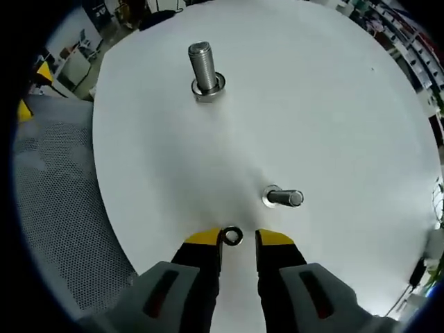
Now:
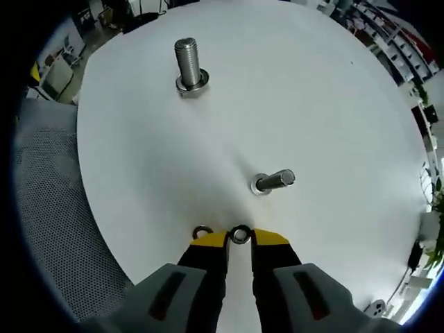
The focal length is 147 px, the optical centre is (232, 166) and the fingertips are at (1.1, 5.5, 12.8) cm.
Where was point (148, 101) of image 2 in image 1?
[163, 103]
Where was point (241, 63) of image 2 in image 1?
[258, 67]
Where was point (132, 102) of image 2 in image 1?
[147, 102]
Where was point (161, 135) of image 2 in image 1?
[175, 139]
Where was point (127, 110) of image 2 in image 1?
[142, 110]
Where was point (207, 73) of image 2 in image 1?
[223, 78]
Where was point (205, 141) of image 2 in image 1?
[219, 149]
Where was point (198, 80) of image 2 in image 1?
[214, 85]
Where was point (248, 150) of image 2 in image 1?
[261, 161]
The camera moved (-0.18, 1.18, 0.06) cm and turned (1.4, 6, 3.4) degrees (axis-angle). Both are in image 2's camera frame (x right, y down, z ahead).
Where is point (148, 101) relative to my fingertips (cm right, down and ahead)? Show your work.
In image 1: (163, 103)
Lens distortion: too large to triangulate
Depth by eye ~ 14.5 cm
Right of the camera ~ -10.2 cm
Down from the camera ~ -7.9 cm
From the fingertips = (right, down, depth) - fingertips = (-10.2, -7.9, 14.5) - (1.1, 5.5, 12.8) = (-11.3, -13.4, 1.7) cm
Between the fingers? no
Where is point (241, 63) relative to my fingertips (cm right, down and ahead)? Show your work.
In image 1: (258, 67)
Lens distortion: too large to triangulate
Depth by eye ~ 16.6 cm
Right of the camera ~ 1.2 cm
Down from the camera ~ -14.2 cm
From the fingertips = (right, down, depth) - fingertips = (1.2, -14.2, 16.6) - (1.1, 5.5, 12.8) = (0.1, -19.7, 3.8) cm
Between the fingers? no
